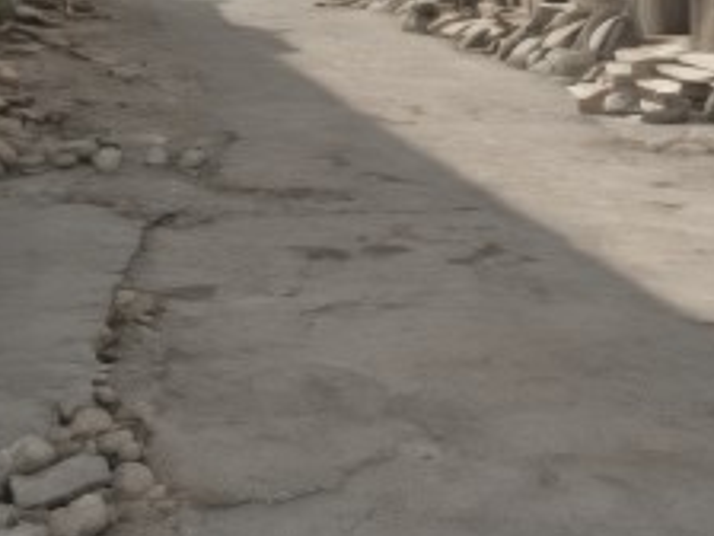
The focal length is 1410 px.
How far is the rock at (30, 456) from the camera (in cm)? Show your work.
Edges: (2, 453), (58, 454)
Actual size ~ 18.9 cm
Size in the image = sqrt((58 - 2)**2 + (454 - 453)**2) = 56 px
Distance from the camera = focal length * actual size / size in the image = 1410 * 18.9 / 56 = 475.9 cm
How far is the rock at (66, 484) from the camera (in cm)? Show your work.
Edges: (11, 499), (109, 464)
Actual size ~ 33.5 cm
Size in the image = sqrt((109 - 11)**2 + (499 - 464)**2) = 104 px
Distance from the camera = focal length * actual size / size in the image = 1410 * 33.5 / 104 = 454.2 cm
